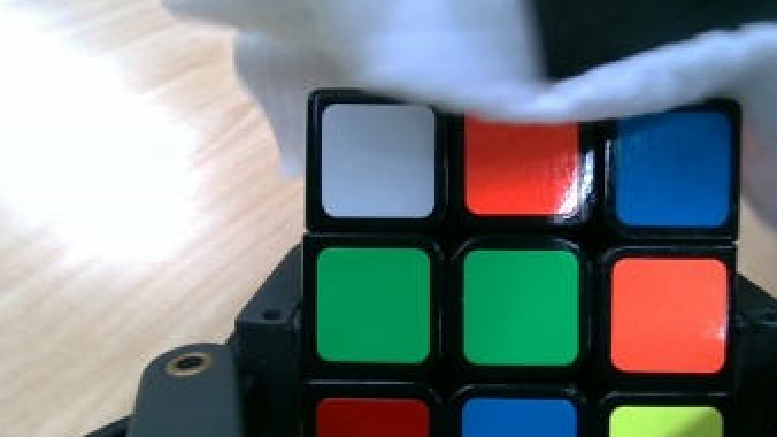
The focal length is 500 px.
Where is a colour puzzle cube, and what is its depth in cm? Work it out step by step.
Position in the image: (520, 251)
Edge pixels: (304, 303), (732, 316)
Span in pixels = √((732 − 304)² + (316 − 303)²) = 428 px
Actual span ≈ 6.0 cm
Distance = focal length × actual span / span in pixels = 500 × 6.0 / 428 = 7.0 cm
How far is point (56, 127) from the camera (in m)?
0.249
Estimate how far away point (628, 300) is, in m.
0.069
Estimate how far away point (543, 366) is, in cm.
7.0
